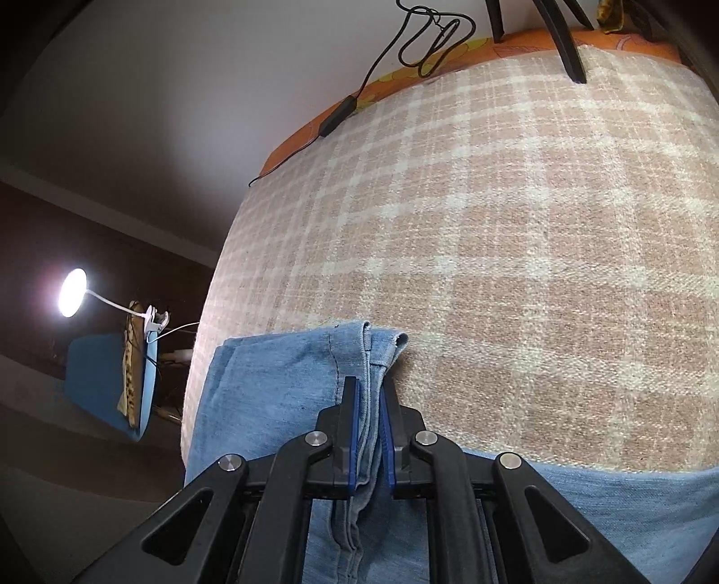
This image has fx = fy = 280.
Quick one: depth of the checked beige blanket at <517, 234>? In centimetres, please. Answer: approx. 11.7 cm
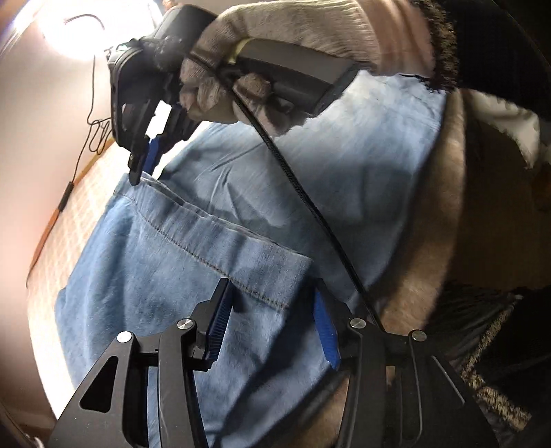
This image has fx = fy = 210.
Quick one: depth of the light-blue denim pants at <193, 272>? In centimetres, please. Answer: approx. 13.7 cm
